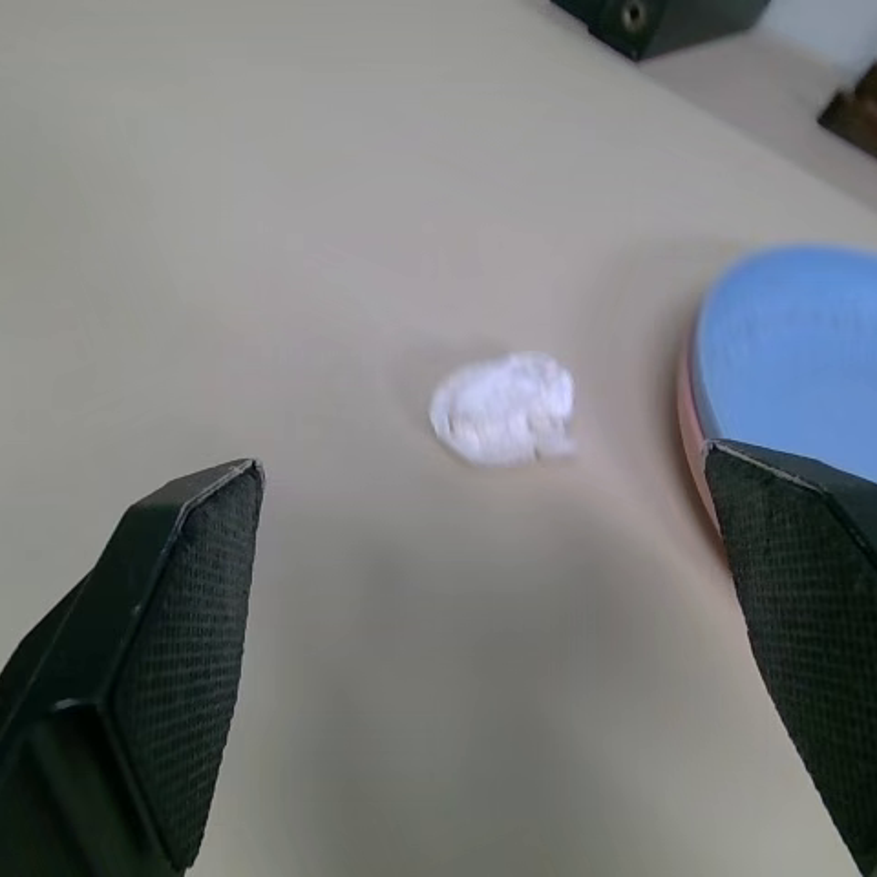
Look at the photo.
How far should the jaws open to grab the white crumpled wad? Reply in plain English.
The physical width of the white crumpled wad comes out to 4.2 cm.
If you measured straight from the stacked plates to the white crumpled wad with a ruler, what would you get? Reply in plain English.
Taking depth into account, the stacked plates and the white crumpled wad are 15.5 cm apart.
